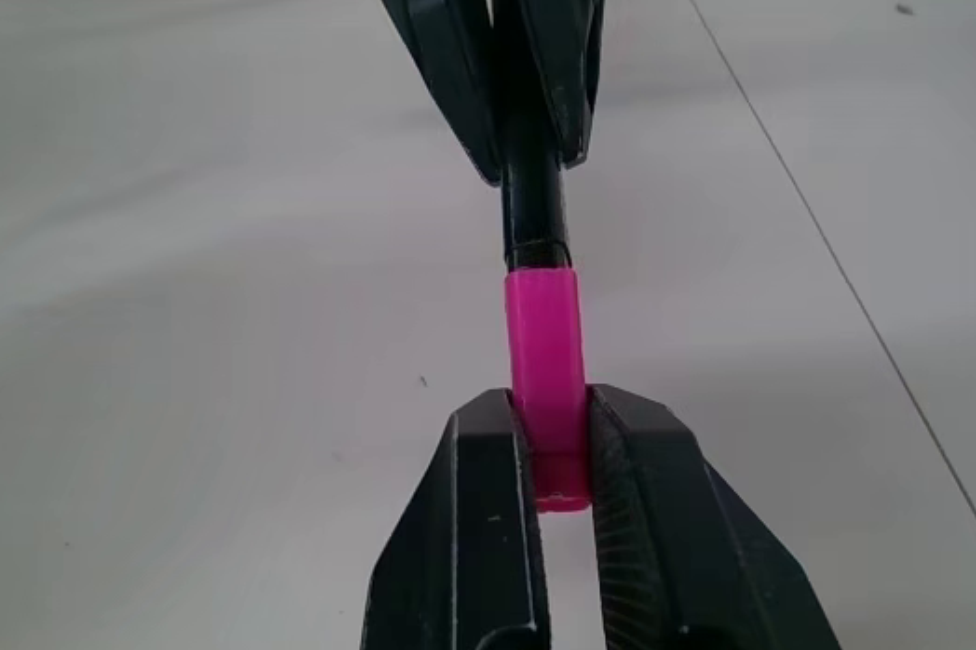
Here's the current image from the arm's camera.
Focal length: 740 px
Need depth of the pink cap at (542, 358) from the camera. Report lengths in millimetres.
About 96 millimetres
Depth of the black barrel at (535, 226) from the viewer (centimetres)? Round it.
About 11 centimetres
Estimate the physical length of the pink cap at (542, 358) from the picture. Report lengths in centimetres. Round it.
About 3 centimetres
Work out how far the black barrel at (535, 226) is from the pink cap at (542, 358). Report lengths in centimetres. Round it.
About 2 centimetres
